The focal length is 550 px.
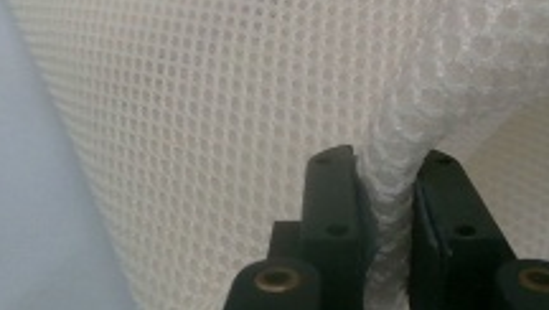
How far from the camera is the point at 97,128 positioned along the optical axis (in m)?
0.181

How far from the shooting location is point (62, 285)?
0.174 metres

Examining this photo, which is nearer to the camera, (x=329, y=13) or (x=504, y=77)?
(x=504, y=77)

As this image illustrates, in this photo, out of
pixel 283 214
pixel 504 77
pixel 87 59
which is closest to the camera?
pixel 504 77

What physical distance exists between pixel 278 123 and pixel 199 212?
32mm

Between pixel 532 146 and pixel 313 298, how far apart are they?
5.06 inches

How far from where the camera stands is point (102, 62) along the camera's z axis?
185mm

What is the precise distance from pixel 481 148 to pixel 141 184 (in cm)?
10.3

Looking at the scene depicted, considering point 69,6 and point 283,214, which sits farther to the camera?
point 69,6

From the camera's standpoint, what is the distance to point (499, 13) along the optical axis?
0.075 m

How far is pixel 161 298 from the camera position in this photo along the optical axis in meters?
0.148

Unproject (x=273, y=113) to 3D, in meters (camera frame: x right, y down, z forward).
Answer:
(0.000, -0.011, 0.145)

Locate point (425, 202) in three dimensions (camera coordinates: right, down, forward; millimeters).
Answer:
(25, 8, 88)

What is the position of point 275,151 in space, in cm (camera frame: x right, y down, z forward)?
(0.1, -0.1, 14.0)

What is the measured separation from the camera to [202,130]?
0.156 m

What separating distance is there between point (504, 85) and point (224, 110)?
0.288 ft

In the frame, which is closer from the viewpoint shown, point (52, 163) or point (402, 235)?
point (402, 235)

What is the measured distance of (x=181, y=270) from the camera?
0.478 ft

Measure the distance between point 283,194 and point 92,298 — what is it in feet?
0.251

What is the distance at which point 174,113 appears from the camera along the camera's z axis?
0.165 metres

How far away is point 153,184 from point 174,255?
0.078 ft

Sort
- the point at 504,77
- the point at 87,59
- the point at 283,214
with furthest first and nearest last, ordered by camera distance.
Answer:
the point at 87,59 > the point at 283,214 > the point at 504,77

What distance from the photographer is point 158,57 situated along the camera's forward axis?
17.3 centimetres
